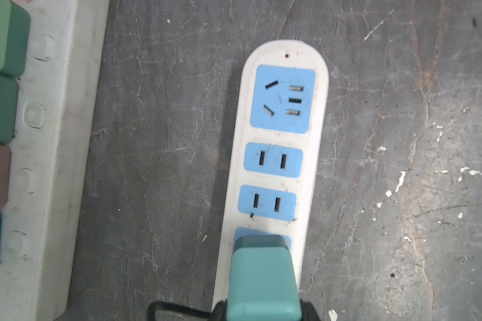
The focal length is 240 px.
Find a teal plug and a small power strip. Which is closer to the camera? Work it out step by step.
Teal plug: at (264, 308), depth ≈ 7.9 cm
Small power strip: at (283, 93), depth ≈ 13.9 cm
Comparison: 7.9 < 13.9
Answer: teal plug
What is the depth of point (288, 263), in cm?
9.9
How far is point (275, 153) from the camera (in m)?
0.14
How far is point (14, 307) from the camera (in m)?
0.17
